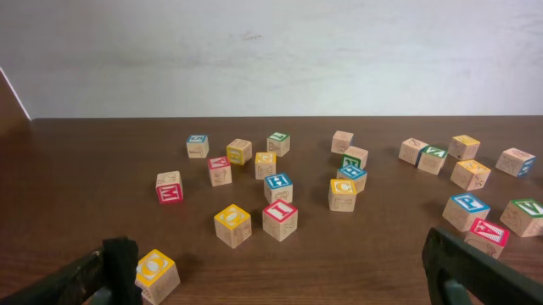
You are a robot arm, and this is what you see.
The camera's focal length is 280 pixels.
Sweeping a vertical line from the image's left edge toward its right, would it reach the blue-lettered cube at (467, 208) before the wooden cube at (280, 214)?
1. no
2. yes
1
If a vertical crop line were drawn between the adjacent red-lettered cube at (168, 179) and the wooden cube at (280, 214), which side, right or left, should you keep to retain the adjacent red-lettered cube at (168, 179)?
1. left
2. right
1
To wedge a folded napkin into the gap between the adjacent red-lettered cube at (168, 179) and the blue-lettered cube at (467, 208), which side of the adjacent red-lettered cube at (168, 179) should it go against, from the camera's view: right or left?
1. right
2. left
1
